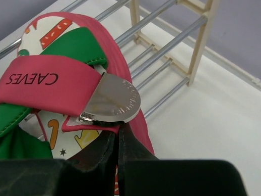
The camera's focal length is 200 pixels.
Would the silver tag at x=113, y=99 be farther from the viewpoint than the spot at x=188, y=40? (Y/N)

N

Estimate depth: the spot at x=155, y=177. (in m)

0.032

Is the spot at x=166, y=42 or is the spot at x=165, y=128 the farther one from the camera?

spot at x=166, y=42

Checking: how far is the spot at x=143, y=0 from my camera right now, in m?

0.538

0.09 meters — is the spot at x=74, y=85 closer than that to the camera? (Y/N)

N

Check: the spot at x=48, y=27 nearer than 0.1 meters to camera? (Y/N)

N

